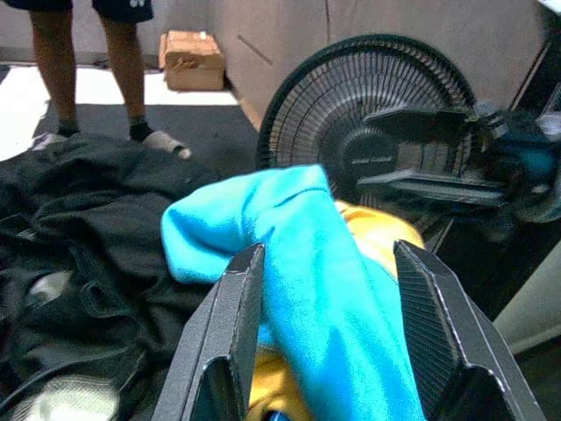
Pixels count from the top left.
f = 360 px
Operator: From this vantage point, how far off is the spot at (x=206, y=347)? Round it. Say it as you would aloud.
Robot: Seven centimetres.
Operator: From the camera, how far is the spot at (x=509, y=393)? Round it. Say it as you would aloud.
Robot: Six centimetres.
Operator: What's the distance from my viewpoint to the spot at (x=273, y=136)? Round it. Say it as you would aloud.
Robot: Fifty centimetres.
Operator: Determine whether the spot at (x=474, y=37) is positioned farther from the camera than the spot at (x=406, y=275). (yes/no)
Robot: Yes.
